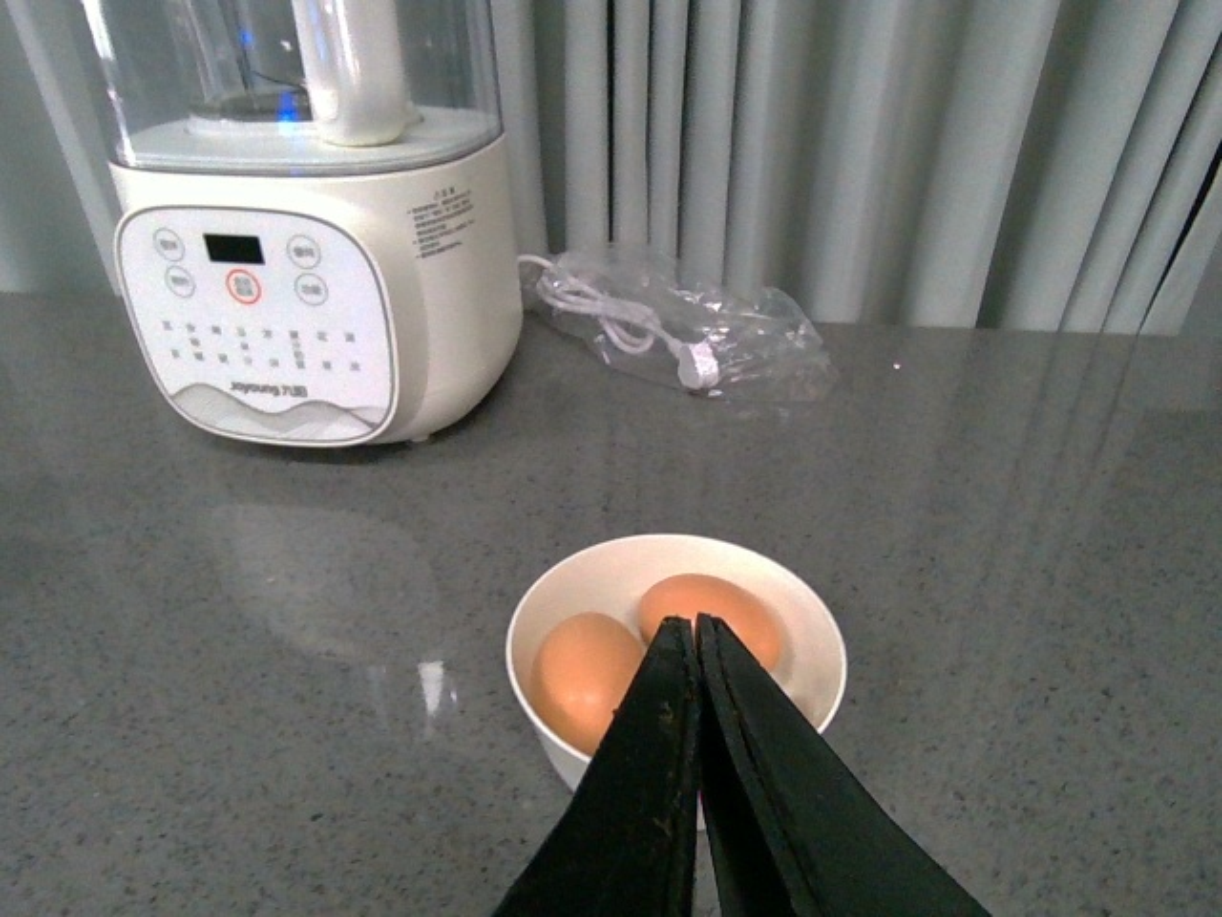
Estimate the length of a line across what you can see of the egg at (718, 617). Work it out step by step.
True span ≈ 5.5 cm
Edges: (641, 599), (779, 631)
Apparent span = √((779 - 641)² + (631 - 599)²) = 142 px
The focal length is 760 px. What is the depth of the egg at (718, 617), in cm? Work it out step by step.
Depth = focal length × true span / apparent span = 760 × 5.5 / 142 = 29.4 cm
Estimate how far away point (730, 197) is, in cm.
61.5
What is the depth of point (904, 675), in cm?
31.8
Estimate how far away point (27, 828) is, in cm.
25.8
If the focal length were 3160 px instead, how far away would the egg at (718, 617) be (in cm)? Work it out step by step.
Depth = focal length × true span / apparent span = 3160 × 5.5 / 142 = 122.4 cm
